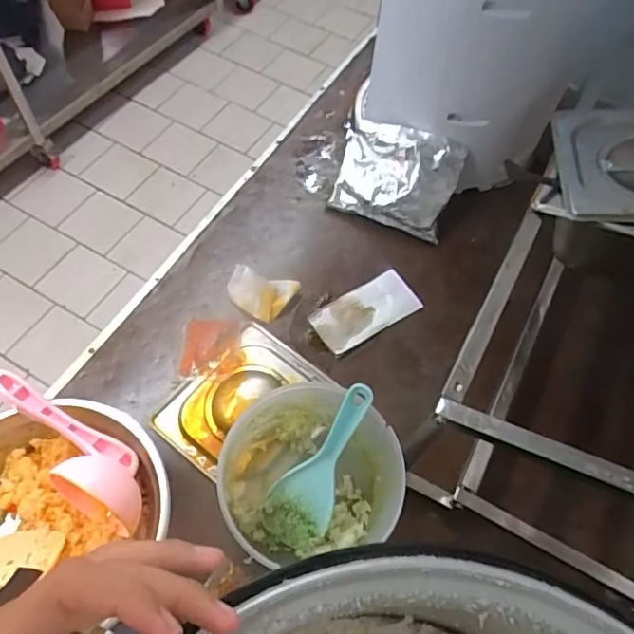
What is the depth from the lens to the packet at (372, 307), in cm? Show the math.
Edge pixels: (319, 338), (408, 286)
Physical size across the line of sight ~ 13.4 cm
Apparent size = sqrt((408 - 319)**2 + (338 - 286)**2) = 103 px
Focal length ~ 530 px
Distance = focal length * physical size / apparent size = 530 * 13.4 / 103 = 69.0 cm
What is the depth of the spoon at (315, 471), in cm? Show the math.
Edge pixels: (369, 387), (282, 502)
Physical size across the line of sight ~ 14.5 cm
Apparent size = sqrt((369 - 282)**2 + (502 - 387)**2) = 144 px
Distance = focal length * physical size / apparent size = 530 * 14.5 / 144 = 53.4 cm
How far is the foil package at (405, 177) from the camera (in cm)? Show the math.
Edge pixels: (344, 149), (456, 188)
Physical size across the line of sight ~ 16.5 cm
Apparent size = sqrt((456 - 344)**2 + (188 - 149)**2) = 119 px
Distance = focal length * physical size / apparent size = 530 * 16.5 / 119 = 73.5 cm
